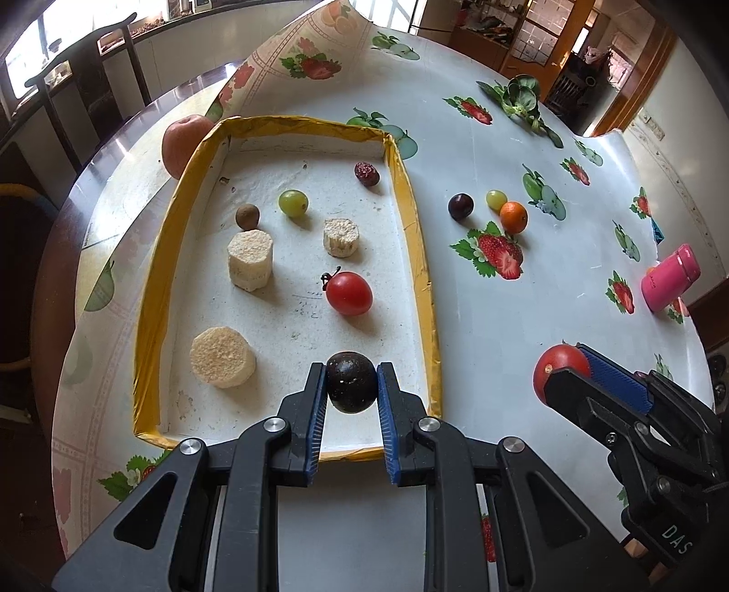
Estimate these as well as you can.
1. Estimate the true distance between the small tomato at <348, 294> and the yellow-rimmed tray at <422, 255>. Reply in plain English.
roughly 6.2 centimeters
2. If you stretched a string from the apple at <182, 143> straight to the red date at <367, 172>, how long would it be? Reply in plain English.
Estimated: 18.9 centimeters.
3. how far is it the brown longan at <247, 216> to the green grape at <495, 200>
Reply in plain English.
Somewhere around 26.7 centimeters.
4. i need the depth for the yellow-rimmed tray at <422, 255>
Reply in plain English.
It's about 19.8 centimeters away.
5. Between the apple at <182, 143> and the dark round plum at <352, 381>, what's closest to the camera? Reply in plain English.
Looks like the dark round plum.
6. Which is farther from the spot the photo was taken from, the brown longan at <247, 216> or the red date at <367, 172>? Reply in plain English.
the red date
